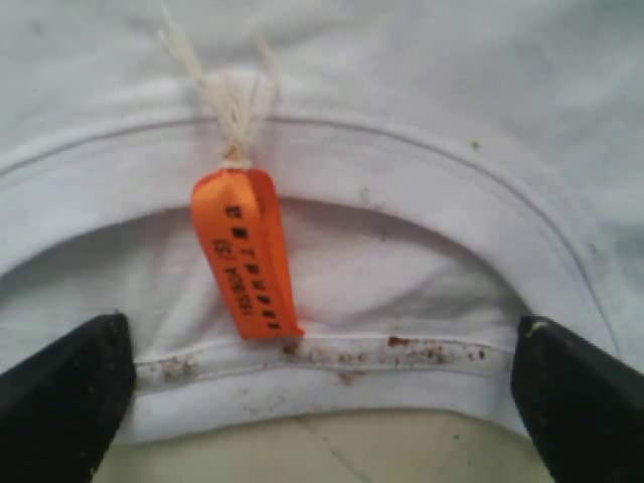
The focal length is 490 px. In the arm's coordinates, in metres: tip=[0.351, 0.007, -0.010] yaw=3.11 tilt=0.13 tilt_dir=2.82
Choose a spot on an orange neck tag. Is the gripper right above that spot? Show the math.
Orange neck tag: at (247, 252)
Going straight down, the gripper lands at: (321, 323)
Offset right in the image: about -0.017 m
Offset up in the image: about 0.029 m
Image right, in the arm's axes = (cos(yaw), sin(yaw)) = (cos(3.11), sin(3.11)) = (-1.000, 0.032)
Image up, in the arm's axes = (-sin(yaw), cos(yaw)) = (-0.032, -1.000)
Move = offset right * image right + offset up * image up = -0.017 * (-1.000, 0.032) + 0.029 * (-0.032, -1.000) = (0.016, -0.030) m
Goal = tip + move = (0.351, 0.007) + (0.016, -0.030) = (0.367, -0.023) m
Distance to move = sqrt(0.016^2 + (-0.030)^2) = 0.034 m
Lined up (within 0.02 m)? 0.034 >= 0.02, so no
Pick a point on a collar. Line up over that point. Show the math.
Collar: at (403, 354)
Going straight down, the gripper lands at: (321, 323)
Offset right in the image: about 0.023 m
Offset up in the image: about -0.013 m
Image right, in the arm's axes = (cos(yaw), sin(yaw)) = (cos(3.11), sin(3.11)) = (-1.000, 0.032)
Image up, in the arm's axes = (-sin(yaw), cos(yaw)) = (-0.032, -1.000)
Move = offset right * image right + offset up * image up = 0.023 * (-1.000, 0.032) + (-0.013) * (-0.032, -1.000) = (-0.023, 0.014) m
Goal = tip + move = (0.351, 0.007) + (-0.023, 0.014) = (0.328, 0.021) m
Distance to move = sqrt((-0.023)^2 + 0.014^2) = 0.027 m
Lined up already (within 0.02 m)? 0.027 >= 0.02, so no
